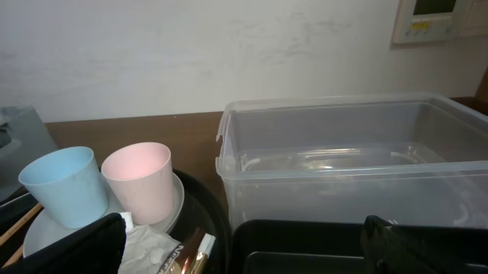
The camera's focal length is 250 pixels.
- Suppose the image were accidentally flipped top-to-bottom. On which side of centre would the blue cup at (73, 191) then be, left or right? Return JSON.
- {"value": "left"}
- Would at least one of these be false in the camera view: 'the blue cup at (73, 191) is right of the gripper', 'the gripper is left of the blue cup at (73, 191)'? Return JSON.
- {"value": "yes"}
- A puck slides from the plate at (46, 231) horizontally toward the left border of the image. Will it go over the image's central vertical line? Return JSON.
- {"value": "no"}
